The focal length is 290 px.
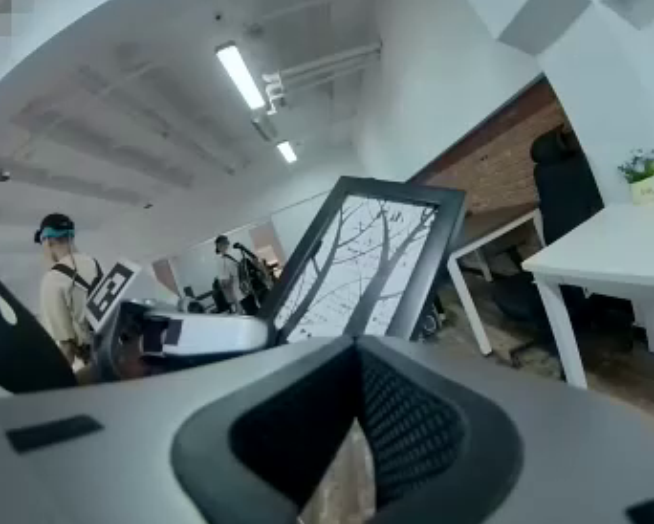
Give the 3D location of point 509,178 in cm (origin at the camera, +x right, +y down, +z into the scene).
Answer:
(133.5, -56.9, 179.6)

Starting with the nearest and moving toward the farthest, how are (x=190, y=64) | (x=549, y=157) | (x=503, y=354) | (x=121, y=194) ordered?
(x=549, y=157) < (x=503, y=354) < (x=190, y=64) < (x=121, y=194)

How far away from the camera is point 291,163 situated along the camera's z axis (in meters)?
5.533

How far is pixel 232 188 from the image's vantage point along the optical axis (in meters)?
5.471

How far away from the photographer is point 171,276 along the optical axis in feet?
17.224

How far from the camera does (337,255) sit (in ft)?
0.680

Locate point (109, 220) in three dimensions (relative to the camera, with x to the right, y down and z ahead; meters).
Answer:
(-4.460, -0.649, 5.301)

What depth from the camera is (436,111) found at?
2104mm

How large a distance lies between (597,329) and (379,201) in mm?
1824

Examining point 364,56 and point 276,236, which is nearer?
point 364,56

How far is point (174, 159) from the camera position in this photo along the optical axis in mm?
4626

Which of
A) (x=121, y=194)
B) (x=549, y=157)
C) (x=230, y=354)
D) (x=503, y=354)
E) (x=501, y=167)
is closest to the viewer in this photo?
(x=230, y=354)

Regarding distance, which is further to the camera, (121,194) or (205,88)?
(121,194)

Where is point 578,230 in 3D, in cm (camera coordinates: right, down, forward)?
(86.3, -7.0, 78.3)

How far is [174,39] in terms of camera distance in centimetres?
209.3

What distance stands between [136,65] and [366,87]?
2.936 metres

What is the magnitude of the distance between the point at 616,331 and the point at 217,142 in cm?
553.3

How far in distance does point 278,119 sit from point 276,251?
7.669 ft

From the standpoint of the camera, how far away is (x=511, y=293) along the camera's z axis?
130.0 centimetres

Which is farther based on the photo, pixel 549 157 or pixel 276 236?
pixel 276 236

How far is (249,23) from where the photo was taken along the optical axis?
84.42 inches

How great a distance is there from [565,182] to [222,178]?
5.604m

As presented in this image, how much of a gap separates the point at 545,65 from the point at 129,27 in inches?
71.53
